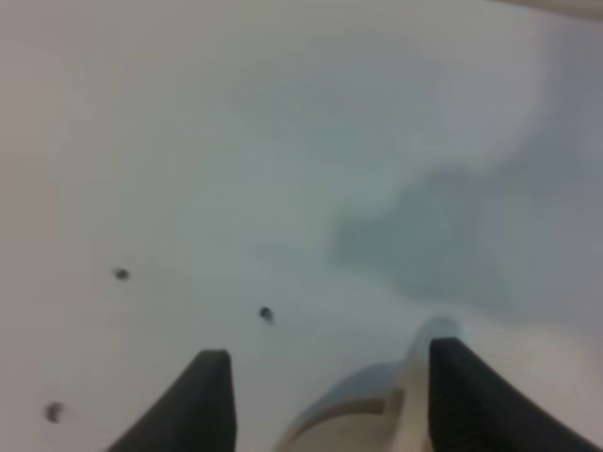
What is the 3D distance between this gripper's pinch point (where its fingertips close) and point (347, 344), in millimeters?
157

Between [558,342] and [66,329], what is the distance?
0.775ft

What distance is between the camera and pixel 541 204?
27.9 centimetres

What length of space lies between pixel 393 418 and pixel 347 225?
0.097 m

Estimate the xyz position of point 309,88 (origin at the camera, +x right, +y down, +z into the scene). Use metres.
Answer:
(0.003, -0.074, 0.310)

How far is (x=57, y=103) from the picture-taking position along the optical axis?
32.3cm

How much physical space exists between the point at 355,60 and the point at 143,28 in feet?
0.403

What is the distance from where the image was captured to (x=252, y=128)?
308 mm

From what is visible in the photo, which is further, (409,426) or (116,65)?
(116,65)

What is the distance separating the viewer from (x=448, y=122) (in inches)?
11.68

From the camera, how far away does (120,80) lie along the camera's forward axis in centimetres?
32.3

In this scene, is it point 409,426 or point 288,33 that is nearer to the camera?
point 409,426

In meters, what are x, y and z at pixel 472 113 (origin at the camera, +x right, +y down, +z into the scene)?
(0.087, -0.058, 0.297)

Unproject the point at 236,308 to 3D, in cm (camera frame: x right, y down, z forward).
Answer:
(-3.3, 4.1, 28.5)

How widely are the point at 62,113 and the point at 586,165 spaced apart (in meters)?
0.276

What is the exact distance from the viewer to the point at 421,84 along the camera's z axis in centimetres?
30.4

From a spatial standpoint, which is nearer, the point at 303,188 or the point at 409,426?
the point at 409,426

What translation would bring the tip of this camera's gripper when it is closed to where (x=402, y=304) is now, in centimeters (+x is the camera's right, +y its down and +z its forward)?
(4.5, 0.7, 15.4)

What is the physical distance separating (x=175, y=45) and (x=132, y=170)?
0.077m

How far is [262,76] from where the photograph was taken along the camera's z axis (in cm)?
31.5

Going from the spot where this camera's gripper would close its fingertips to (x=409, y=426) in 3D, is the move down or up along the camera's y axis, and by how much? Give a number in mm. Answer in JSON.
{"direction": "down", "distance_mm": 47}

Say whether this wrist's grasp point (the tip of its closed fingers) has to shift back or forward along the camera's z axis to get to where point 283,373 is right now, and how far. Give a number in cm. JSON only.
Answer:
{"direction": "forward", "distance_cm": 15.4}

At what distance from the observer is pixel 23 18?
33.8cm

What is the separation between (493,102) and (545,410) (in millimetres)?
152

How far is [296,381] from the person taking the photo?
273 mm
